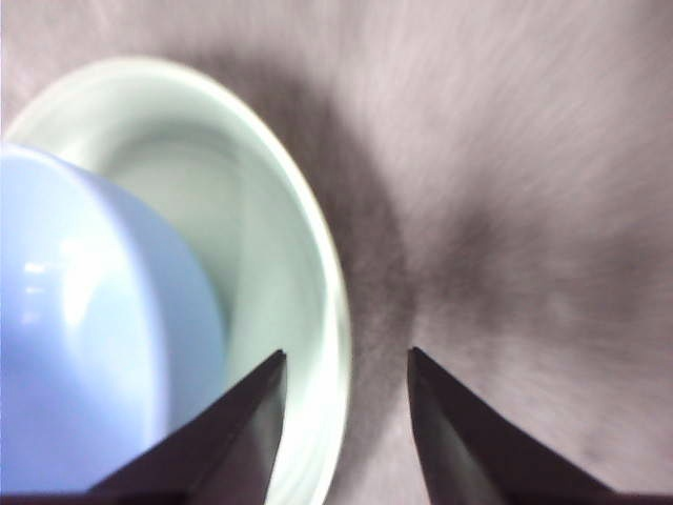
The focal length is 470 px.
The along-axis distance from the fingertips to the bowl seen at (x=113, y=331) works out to 6 cm.
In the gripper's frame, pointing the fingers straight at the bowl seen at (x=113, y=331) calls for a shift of 9 cm to the left and 3 cm down.
